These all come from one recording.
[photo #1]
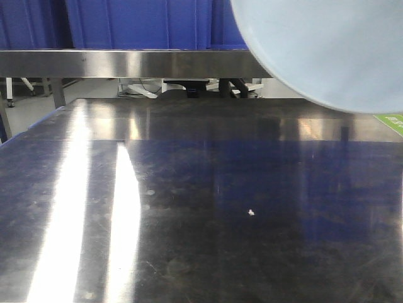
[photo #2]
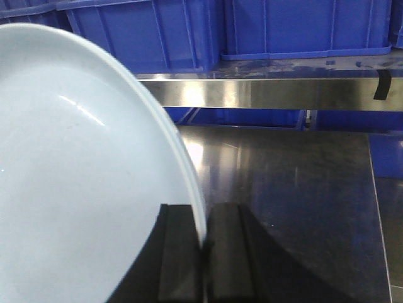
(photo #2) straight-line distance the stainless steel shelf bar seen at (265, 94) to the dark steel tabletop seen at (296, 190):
19.3 centimetres
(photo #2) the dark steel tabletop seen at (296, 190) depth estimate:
45.2 centimetres
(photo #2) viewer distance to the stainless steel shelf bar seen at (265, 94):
56.3 centimetres
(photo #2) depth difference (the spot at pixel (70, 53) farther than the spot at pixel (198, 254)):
5.2 centimetres
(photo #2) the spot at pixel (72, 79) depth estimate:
14.7 centimetres
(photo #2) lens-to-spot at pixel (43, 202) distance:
15.8 centimetres
